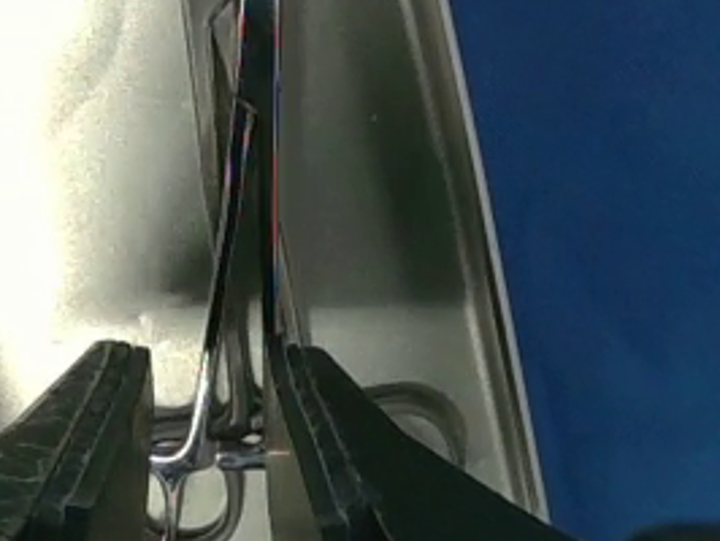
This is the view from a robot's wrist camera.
- Depth to the point at (x=272, y=177), please. Give it in meters.
- 0.151 meters
- What is the true 3D distance from the point at (x=272, y=177) to the point at (x=85, y=334) in meters?
- 0.040 meters
- what depth is the point at (x=85, y=334) at
Give it in meters.
- 0.164 meters
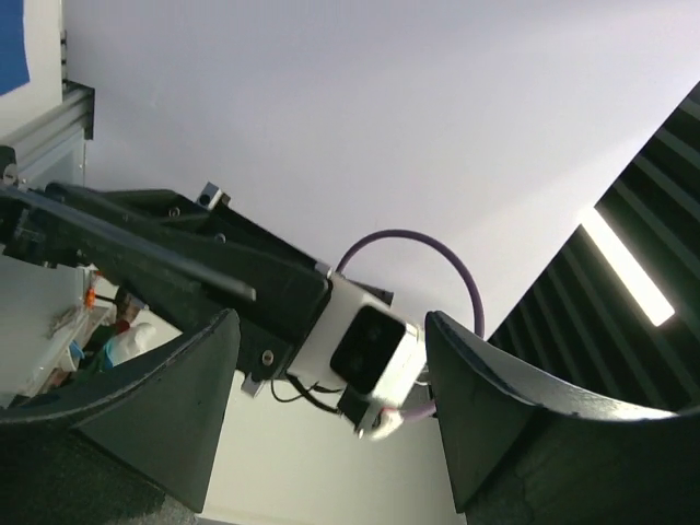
- Depth to the point at (x=656, y=142), please. Give it in meters.
- 2.315 meters
- What is the true 3D distance from the point at (x=656, y=142) to the point at (x=587, y=295) in meters?
- 0.906 meters
- what depth is the point at (x=346, y=26) at
Give it in meters.
- 0.634 meters
